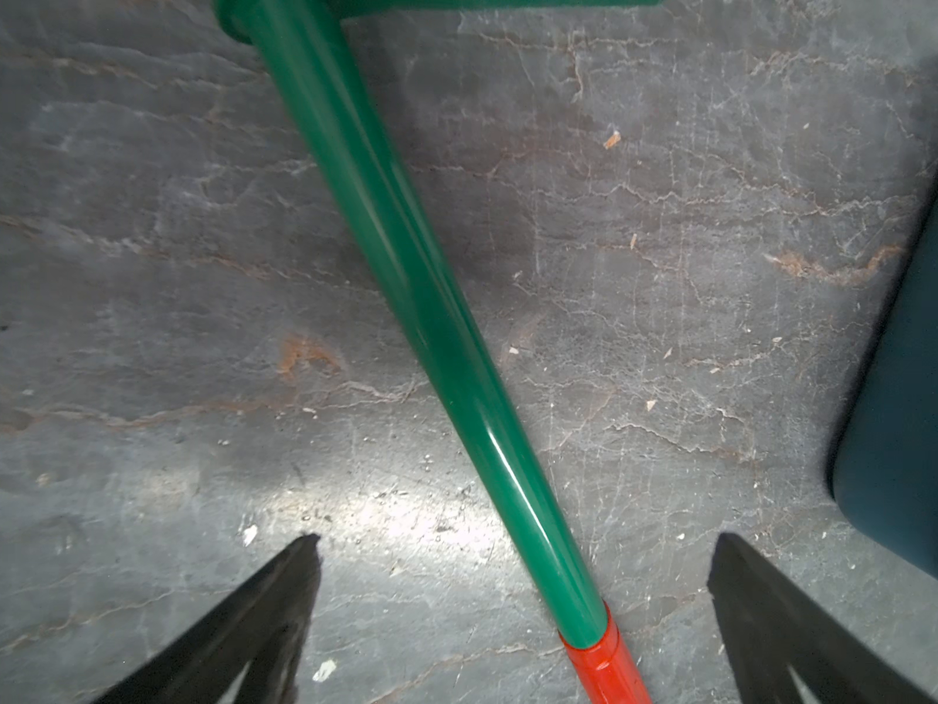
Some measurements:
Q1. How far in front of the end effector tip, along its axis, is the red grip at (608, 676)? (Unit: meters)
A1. 0.027m

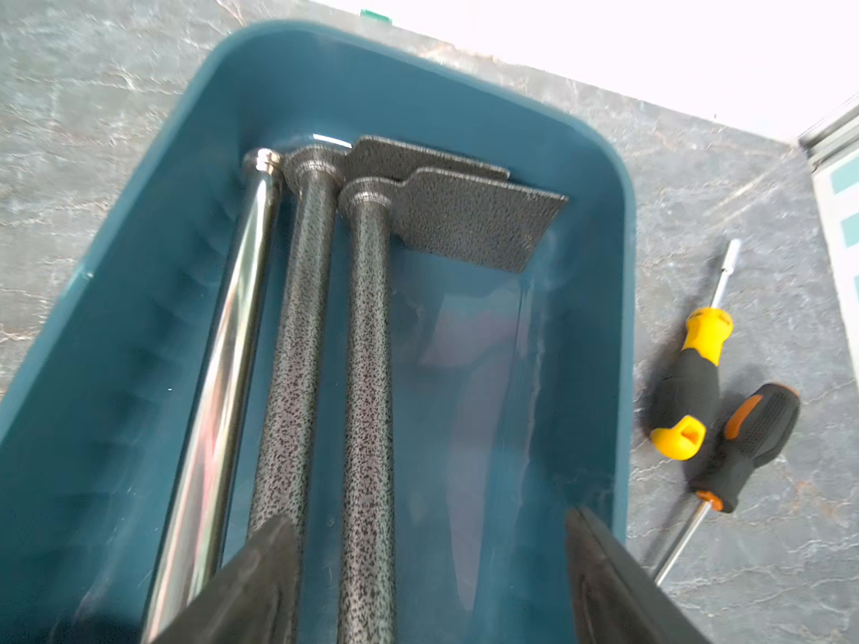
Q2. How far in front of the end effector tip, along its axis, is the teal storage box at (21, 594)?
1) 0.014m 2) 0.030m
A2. 2)

